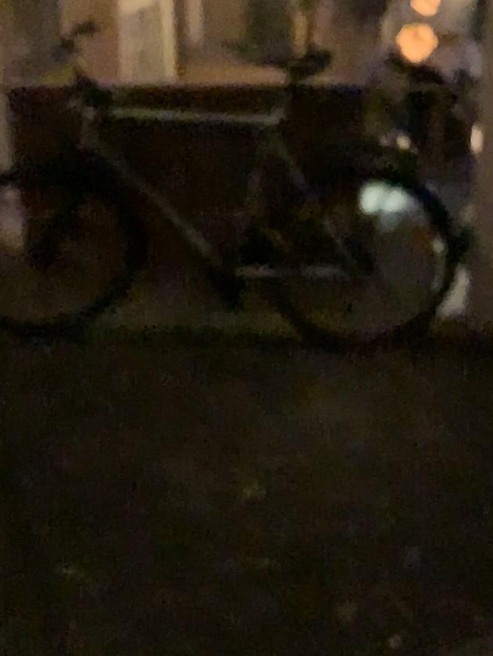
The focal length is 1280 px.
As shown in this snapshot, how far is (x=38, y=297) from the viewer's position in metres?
4.77

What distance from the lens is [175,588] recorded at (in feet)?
10.3

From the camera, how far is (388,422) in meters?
3.99

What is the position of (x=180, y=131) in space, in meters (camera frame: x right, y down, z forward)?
(-0.24, -0.71, 4.63)

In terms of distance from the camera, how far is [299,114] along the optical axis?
4.60 m

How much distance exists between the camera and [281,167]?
4.63 meters

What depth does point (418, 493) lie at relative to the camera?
3.54 metres

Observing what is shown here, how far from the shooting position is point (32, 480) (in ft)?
12.1

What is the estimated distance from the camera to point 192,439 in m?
3.91

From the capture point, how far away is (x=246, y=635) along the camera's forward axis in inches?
116

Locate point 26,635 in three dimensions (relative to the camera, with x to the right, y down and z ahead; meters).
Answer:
(-0.52, 0.72, 2.99)
